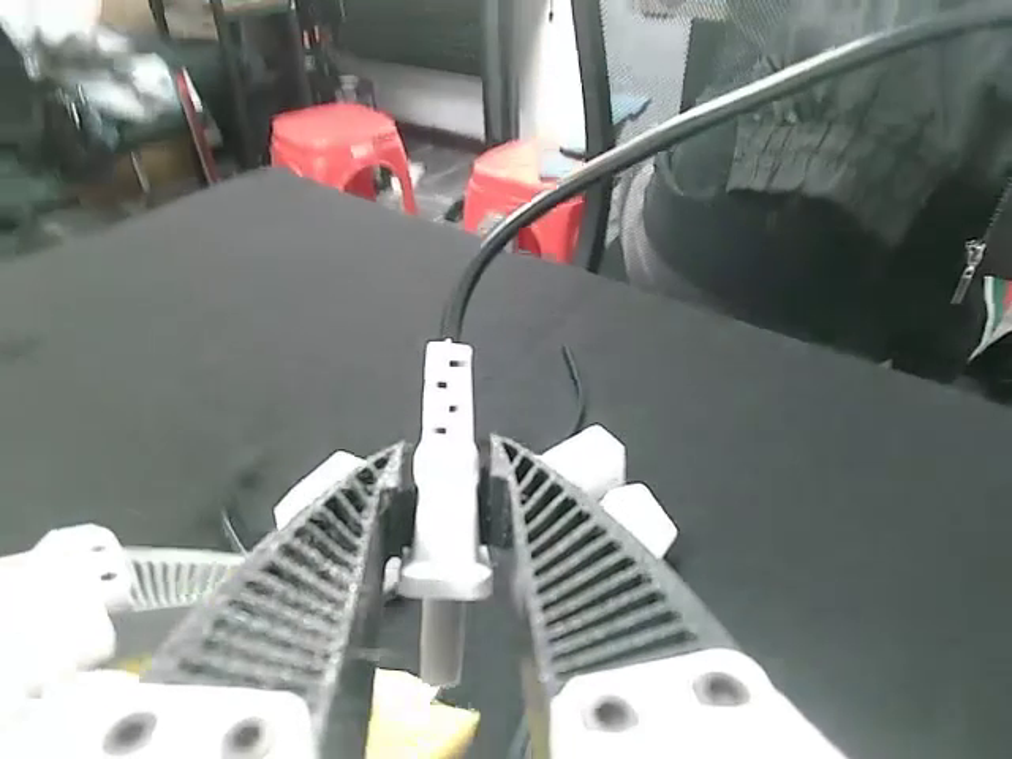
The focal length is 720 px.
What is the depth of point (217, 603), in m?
0.09
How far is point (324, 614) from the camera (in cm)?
8.9
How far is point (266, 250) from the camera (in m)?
0.60
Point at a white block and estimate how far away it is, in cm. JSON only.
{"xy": [630, 505], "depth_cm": 31.6}
